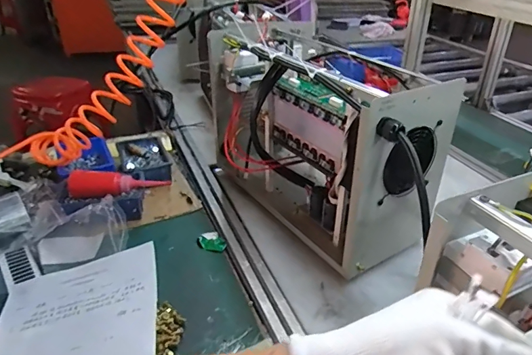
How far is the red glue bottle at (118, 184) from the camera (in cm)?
75.3
